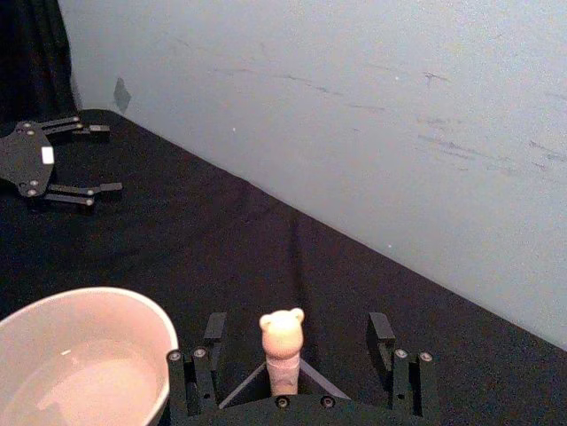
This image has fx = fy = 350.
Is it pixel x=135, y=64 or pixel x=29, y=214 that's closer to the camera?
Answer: Pixel x=29, y=214, it seems.
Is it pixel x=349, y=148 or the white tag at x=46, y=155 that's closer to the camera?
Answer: The white tag at x=46, y=155, it seems.
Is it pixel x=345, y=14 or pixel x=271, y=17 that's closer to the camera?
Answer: Pixel x=345, y=14, it seems.
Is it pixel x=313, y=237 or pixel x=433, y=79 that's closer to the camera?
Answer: Pixel x=433, y=79, it seems.
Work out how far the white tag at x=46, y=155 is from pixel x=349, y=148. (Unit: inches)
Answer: My estimate is 12.6 in.
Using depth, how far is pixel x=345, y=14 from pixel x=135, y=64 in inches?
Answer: About 17.9 in.
